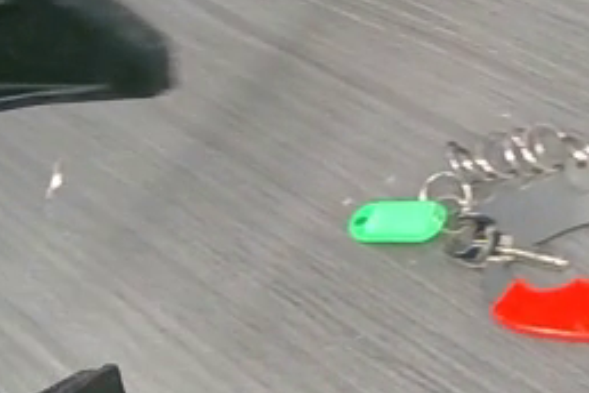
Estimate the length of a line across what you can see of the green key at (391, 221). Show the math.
Actual size ≈ 4.5 cm
Edges: (350, 221), (446, 221)
Size in pixels = 446 - 350 = 96 px
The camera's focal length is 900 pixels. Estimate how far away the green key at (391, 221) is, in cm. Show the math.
Distance = focal length * actual size / size in pixels = 900 * 4.5 / 96 = 42.2 cm
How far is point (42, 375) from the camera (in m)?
0.430
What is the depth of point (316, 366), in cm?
39.5
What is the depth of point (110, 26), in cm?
18.9
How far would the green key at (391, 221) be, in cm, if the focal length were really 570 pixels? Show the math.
Distance = focal length * actual size / size in pixels = 570 * 4.5 / 96 = 26.7 cm
